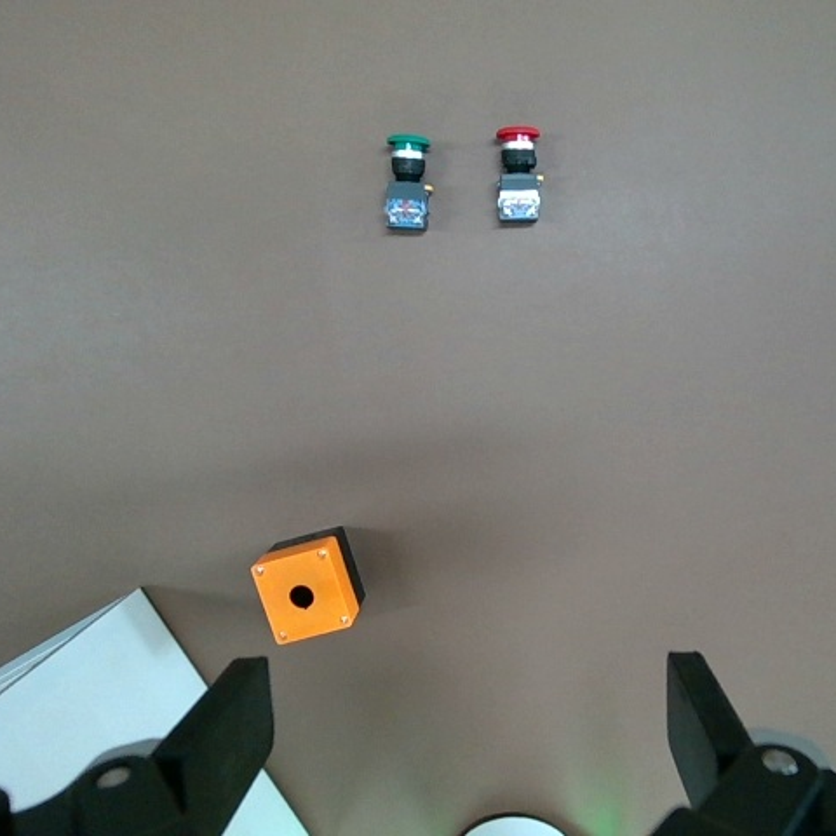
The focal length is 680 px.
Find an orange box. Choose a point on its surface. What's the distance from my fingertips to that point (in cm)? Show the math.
Where the fingertips would meet: at (470, 666), depth ≈ 16.4 cm
Orange box: at (307, 579), depth ≈ 60.0 cm
Forward = object depth − fingertip depth = 60.0 − 16.4 = 43.6 cm
Right of the fingertips ≈ -17.4 cm
Down from the fingertips ≈ 8.2 cm
Distance = √(forward² + right² + down²) = √(43.6² + (-17.4)² + 8.2²) = 47.7 cm
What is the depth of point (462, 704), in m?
0.691
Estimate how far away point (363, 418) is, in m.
0.643
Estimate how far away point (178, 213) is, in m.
0.611
